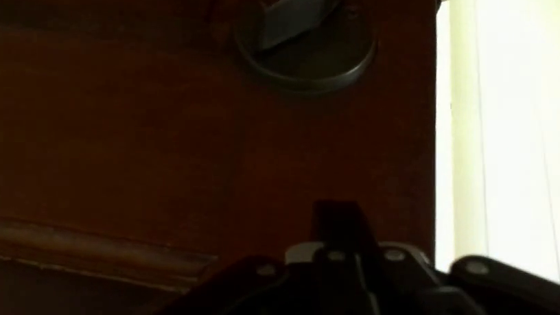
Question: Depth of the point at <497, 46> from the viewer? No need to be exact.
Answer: Roughly 63 cm.

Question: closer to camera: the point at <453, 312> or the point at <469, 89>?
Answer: The point at <453, 312>, it seems.

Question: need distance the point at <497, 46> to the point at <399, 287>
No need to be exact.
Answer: Close to 59 cm.

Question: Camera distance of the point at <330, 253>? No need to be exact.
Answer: Around 13 cm.

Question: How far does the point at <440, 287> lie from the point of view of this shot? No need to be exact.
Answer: That's 11 cm.

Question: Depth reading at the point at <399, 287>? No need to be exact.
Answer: That's 11 cm.

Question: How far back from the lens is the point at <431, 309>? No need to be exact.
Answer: Depth: 10 cm.

